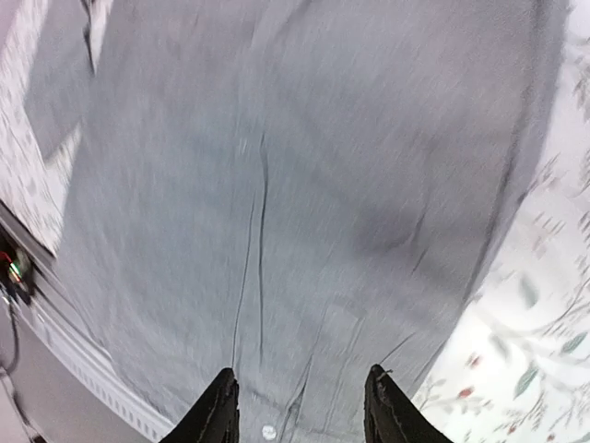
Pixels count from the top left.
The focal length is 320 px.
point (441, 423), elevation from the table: 0 mm
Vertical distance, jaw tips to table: 94 mm
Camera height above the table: 178 mm
